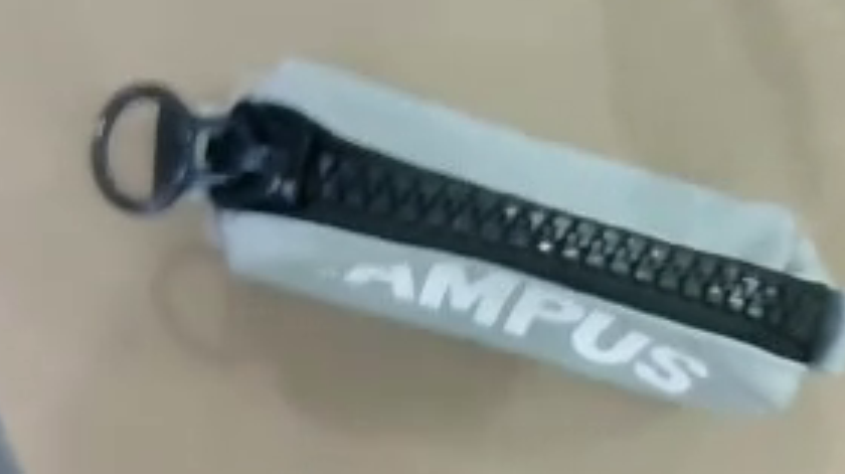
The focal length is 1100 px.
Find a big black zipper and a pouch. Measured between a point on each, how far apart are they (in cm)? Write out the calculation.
Big black zipper: at (261, 155), depth ~ 30.9 cm
Pouch: at (360, 197), depth ~ 30.6 cm
Gap in the image plane ~ 3.2 cm
Depth gap = 30.9 - 30.6 = 0.3 cm
Straight-line distance = sqrt(gap in the image plane**2 + depth gap**2) = sqrt(3.2**2 + 0.3**2) = 3.2 cm
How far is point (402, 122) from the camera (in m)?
0.38
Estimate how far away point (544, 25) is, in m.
0.41
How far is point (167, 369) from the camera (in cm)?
38.4
